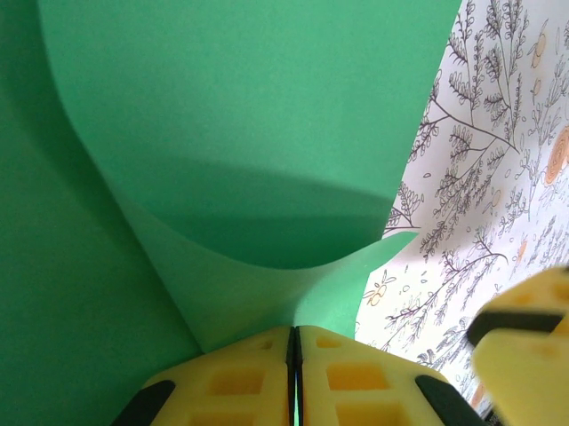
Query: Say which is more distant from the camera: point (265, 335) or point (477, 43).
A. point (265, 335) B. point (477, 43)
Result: B
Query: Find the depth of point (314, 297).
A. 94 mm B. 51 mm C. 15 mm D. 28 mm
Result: A
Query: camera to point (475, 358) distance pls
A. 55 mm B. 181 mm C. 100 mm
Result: C
